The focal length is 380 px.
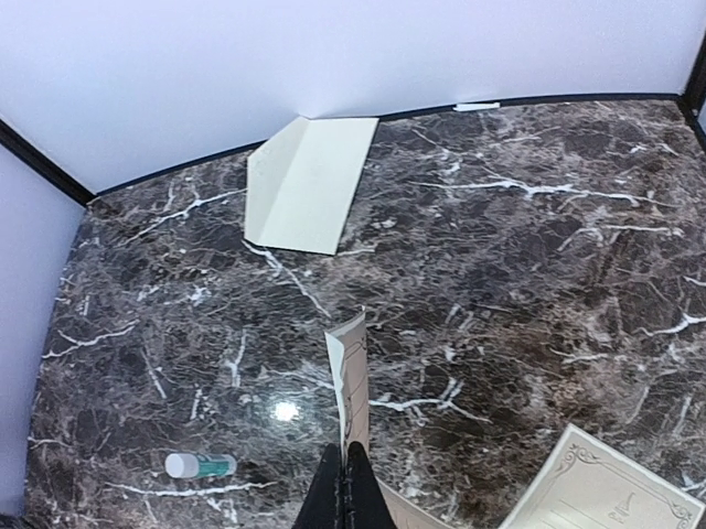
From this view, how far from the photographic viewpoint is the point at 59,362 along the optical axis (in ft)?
1.713

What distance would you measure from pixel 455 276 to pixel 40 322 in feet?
2.516

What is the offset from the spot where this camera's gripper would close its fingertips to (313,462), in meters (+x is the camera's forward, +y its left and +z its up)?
(0.247, 0.029, -0.143)

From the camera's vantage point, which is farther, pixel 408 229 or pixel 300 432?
pixel 408 229

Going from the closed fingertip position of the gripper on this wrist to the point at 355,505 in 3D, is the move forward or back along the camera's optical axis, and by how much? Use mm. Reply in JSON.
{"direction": "back", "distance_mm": 29}

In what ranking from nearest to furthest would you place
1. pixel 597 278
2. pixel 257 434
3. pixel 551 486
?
1. pixel 551 486
2. pixel 597 278
3. pixel 257 434

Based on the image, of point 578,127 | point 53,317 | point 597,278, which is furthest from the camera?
point 53,317

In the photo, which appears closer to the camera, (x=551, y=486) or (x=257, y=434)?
(x=551, y=486)

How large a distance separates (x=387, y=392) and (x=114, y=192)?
2.153 ft

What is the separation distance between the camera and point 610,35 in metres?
0.345

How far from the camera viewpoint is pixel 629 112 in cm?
38.8

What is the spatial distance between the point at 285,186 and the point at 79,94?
1.306ft

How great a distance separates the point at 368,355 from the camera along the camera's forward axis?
0.373m

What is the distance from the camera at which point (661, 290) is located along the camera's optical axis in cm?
29.6

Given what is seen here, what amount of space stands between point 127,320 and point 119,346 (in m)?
0.042

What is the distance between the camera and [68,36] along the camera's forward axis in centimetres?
37.8

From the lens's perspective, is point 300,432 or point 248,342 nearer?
point 300,432

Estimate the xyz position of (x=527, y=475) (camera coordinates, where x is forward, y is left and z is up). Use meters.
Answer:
(0.275, -0.165, -0.188)

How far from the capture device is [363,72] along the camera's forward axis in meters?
0.463

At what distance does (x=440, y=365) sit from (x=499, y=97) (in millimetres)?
384

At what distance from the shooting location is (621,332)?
0.974ft

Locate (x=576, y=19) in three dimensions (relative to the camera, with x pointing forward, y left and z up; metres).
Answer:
(0.339, -0.291, 0.307)

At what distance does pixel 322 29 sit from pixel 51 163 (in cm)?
63.9

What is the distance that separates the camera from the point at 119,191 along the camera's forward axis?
25.93 inches

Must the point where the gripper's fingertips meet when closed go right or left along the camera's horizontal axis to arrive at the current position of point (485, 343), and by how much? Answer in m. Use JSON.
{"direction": "right", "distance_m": 0.137}

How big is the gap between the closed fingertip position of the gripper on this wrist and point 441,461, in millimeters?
263

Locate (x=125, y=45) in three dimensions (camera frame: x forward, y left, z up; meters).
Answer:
(0.409, 0.306, 0.309)
